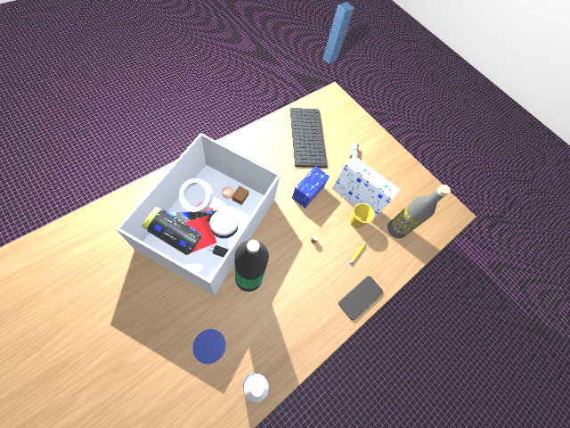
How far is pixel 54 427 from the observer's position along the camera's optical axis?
0.766 meters

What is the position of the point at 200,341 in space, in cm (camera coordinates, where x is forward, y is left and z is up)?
(89.3, 24.6, -37.0)

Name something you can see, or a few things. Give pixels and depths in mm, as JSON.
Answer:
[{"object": "cup", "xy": [362, 214], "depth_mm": 1132}, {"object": "box", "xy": [310, 186], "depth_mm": 1084}, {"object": "jar", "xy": [172, 230], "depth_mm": 840}]

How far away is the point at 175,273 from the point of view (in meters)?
0.965

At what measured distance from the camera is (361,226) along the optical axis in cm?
110.2

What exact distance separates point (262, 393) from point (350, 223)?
2.070 ft

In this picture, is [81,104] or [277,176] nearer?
[277,176]

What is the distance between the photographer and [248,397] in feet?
2.497

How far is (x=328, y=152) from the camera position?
126.5 centimetres

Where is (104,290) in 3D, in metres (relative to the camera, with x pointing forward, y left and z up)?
(0.920, 0.542, -0.229)

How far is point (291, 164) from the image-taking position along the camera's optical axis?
1.214 m

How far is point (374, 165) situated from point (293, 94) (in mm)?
1488

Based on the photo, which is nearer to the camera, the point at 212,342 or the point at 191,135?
the point at 212,342

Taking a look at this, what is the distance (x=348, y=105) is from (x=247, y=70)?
147.6 centimetres

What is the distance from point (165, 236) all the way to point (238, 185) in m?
0.375

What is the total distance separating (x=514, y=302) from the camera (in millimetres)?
1977

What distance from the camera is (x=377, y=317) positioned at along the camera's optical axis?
5.942 ft
